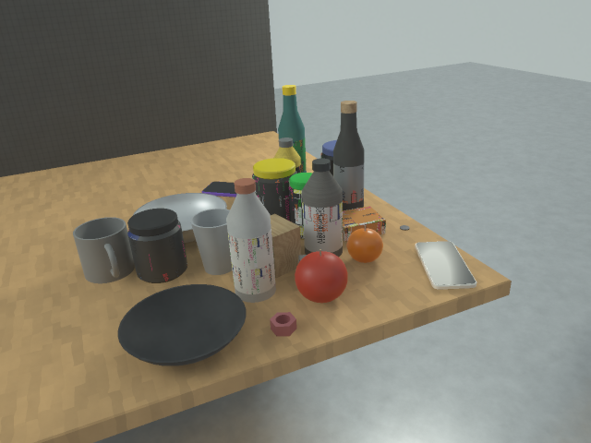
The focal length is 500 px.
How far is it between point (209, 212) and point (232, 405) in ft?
2.650

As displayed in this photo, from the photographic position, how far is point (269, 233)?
73.1 cm

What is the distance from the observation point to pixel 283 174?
913 mm

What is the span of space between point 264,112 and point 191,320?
0.984 metres

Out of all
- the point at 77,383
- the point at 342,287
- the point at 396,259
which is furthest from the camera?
the point at 396,259

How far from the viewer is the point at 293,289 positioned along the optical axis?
2.583ft

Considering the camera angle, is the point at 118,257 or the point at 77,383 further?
the point at 118,257

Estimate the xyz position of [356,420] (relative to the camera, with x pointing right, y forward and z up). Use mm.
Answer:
(169, 1370, -548)

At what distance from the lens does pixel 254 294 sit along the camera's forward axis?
2.474ft

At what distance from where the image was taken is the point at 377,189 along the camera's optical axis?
282.2cm

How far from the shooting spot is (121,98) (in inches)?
54.49

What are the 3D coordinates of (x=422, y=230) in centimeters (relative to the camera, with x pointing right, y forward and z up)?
(24.1, 94.5, -1.7)

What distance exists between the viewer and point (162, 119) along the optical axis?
1452 mm

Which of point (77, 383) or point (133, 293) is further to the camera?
point (133, 293)

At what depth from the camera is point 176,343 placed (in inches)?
26.61

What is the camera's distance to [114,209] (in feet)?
3.618

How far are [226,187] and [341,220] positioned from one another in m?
0.405

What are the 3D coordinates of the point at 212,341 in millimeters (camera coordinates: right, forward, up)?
(-112, 676, -164)

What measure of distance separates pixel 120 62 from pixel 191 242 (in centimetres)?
67.8

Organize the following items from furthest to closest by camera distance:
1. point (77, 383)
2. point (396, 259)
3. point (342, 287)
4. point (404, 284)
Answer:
point (396, 259) → point (404, 284) → point (342, 287) → point (77, 383)

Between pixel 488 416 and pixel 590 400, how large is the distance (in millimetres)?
304

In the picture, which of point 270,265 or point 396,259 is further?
point 396,259

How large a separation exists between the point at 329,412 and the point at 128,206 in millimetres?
792
